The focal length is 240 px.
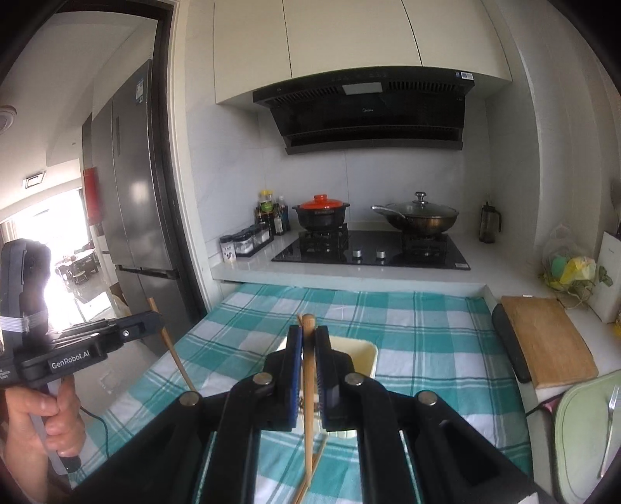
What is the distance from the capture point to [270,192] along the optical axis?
125.5 cm

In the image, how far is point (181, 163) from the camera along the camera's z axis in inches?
28.59

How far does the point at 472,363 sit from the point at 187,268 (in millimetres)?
1014

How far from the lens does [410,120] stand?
814 mm

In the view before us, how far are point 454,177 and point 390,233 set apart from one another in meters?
0.455

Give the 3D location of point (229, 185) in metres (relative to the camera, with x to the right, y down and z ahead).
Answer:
(-0.357, -0.386, 1.024)

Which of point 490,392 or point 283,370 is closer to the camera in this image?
point 283,370

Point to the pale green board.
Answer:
(574, 434)

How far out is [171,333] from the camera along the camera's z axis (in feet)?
3.999

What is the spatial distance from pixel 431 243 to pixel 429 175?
16.82 inches

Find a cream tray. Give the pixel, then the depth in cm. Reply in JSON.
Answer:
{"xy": [365, 353], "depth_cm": 37.1}

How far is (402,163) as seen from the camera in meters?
1.031

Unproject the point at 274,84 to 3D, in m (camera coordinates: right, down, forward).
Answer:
(-0.129, -0.729, 0.731)

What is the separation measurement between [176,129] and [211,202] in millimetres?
353

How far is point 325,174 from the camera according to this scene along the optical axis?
1191mm

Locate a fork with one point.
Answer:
[609, 422]

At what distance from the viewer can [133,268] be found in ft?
3.716

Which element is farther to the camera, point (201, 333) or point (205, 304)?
point (205, 304)

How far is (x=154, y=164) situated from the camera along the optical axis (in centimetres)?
75.6
